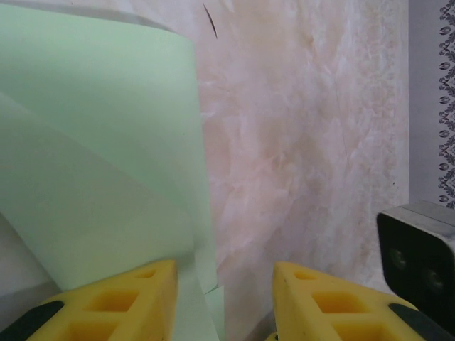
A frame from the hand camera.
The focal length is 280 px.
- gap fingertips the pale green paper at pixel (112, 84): 70 mm.
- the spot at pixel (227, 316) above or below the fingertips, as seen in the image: Below.
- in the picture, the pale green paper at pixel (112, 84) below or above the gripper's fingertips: Above.
